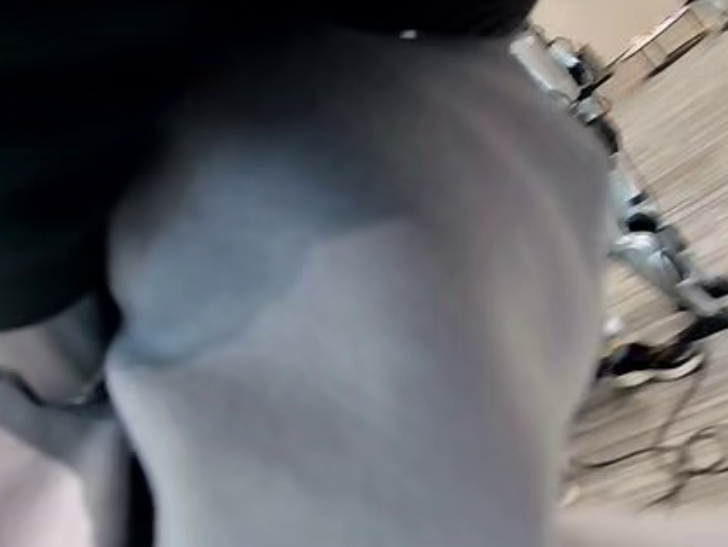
### In this picture, how far from the camera is the surface at <182, 109> (m)? Round it. Just the number.
0.07

### Estimate depth: the surface at <260, 116>. Answer in m. Round it. Just the number.
0.07

### What's the camera's distance to the surface at <308, 508> (m)? Round it. Just the number.
0.07

